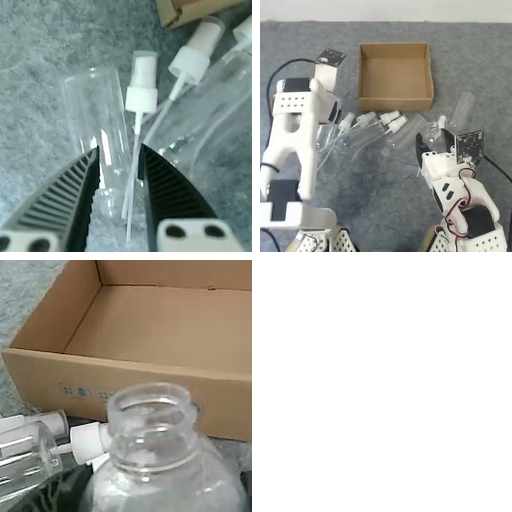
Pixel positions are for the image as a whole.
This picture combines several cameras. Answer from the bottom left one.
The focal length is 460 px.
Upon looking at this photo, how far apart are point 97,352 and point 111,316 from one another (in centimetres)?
4.2

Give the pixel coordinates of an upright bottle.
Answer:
(150, 437)

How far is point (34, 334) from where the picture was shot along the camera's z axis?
1.009 ft

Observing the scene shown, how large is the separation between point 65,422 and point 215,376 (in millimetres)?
103

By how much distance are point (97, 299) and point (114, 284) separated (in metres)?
0.022

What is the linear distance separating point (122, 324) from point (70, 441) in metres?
0.127

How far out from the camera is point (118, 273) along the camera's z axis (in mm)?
386

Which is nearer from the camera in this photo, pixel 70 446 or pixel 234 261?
pixel 70 446

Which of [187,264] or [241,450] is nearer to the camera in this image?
[241,450]

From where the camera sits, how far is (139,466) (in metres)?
0.111

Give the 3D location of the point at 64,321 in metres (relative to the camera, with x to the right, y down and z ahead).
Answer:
(-0.045, -0.047, 0.343)

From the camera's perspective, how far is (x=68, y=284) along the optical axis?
0.345 meters

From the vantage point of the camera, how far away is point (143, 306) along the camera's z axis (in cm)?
37.1

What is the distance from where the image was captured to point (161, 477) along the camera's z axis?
0.359 ft

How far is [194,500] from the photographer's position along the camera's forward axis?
10.8 cm

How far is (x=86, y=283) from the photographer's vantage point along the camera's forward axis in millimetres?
371

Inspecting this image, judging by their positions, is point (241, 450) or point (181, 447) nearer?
point (181, 447)

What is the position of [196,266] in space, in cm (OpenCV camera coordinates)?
(5.6, -9.4, 36.0)
